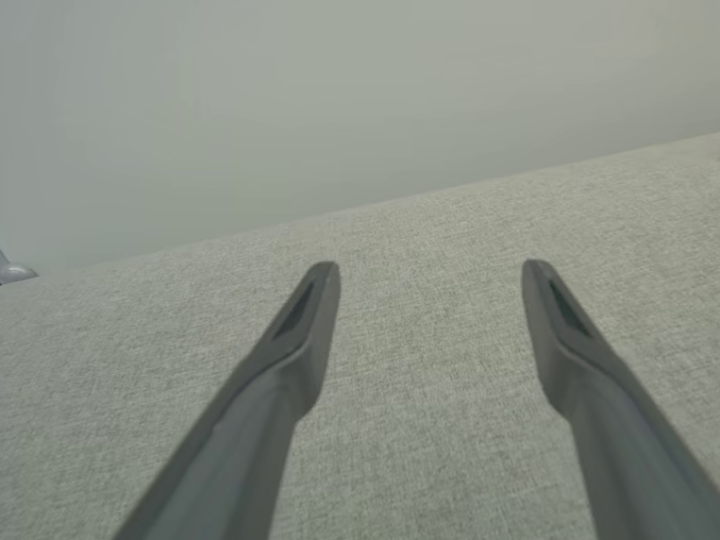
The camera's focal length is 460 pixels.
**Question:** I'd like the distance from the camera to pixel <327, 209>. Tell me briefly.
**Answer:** It's roughly 56.0 cm from the lens.

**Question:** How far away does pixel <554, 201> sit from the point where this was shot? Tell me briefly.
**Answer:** That's 26.5 cm.

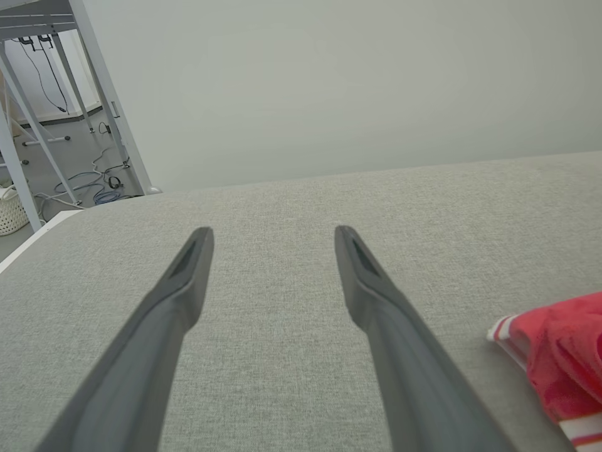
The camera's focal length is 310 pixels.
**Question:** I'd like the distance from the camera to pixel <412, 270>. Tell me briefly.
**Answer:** It's roughly 26.9 cm from the lens.

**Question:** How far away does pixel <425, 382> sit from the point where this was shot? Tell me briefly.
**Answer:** That's 6.3 cm.

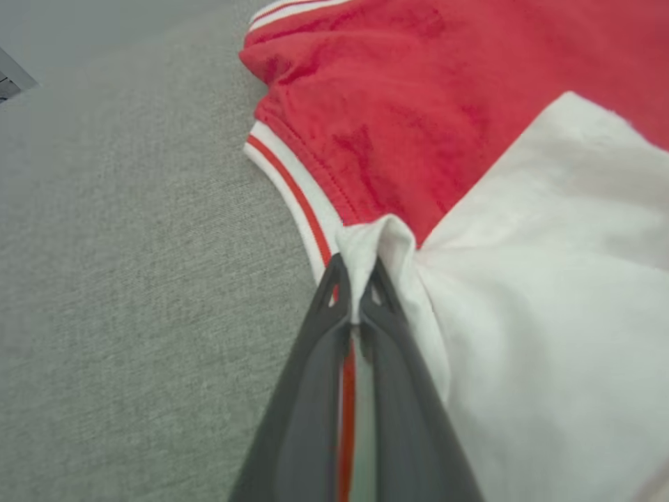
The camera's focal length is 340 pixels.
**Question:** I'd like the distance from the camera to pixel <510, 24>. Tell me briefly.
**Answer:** It's roughly 13.4 cm from the lens.

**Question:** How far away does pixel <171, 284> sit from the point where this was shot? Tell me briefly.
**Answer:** That's 12.6 cm.

